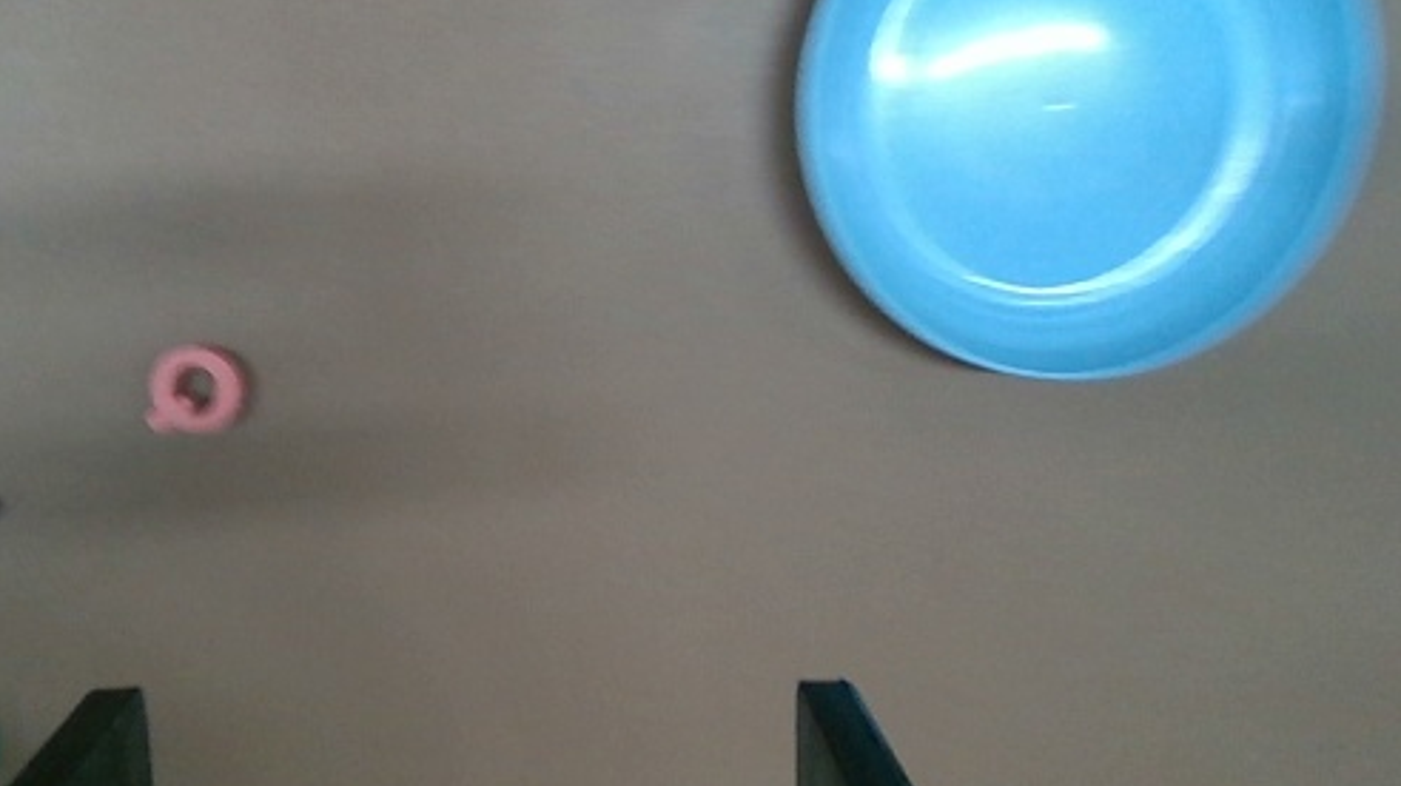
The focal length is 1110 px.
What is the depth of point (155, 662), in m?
0.433
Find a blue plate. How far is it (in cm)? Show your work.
Position in the image: (1089, 106)
Opposite edges: (798, 89), (1379, 89)
Size in pixels = 1379 - 798 = 581 px
Real size ≈ 20.2 cm
Distance = focal length × real size / size in pixels = 1110 × 20.2 / 581 = 38.6 cm
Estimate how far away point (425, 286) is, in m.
0.411
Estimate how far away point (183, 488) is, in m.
0.423
